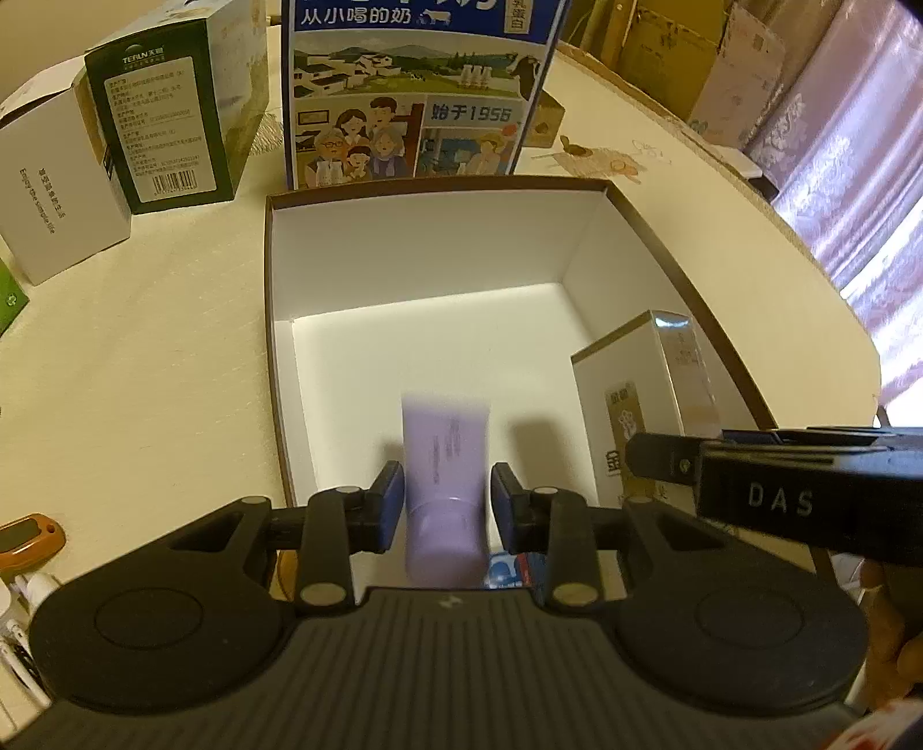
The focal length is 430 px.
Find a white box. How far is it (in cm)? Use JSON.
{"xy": [472, 287], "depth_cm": 35.4}
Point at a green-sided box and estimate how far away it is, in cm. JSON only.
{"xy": [180, 82], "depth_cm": 25.7}
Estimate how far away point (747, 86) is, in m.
0.733
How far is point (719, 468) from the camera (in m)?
0.100
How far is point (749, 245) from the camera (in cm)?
53.3
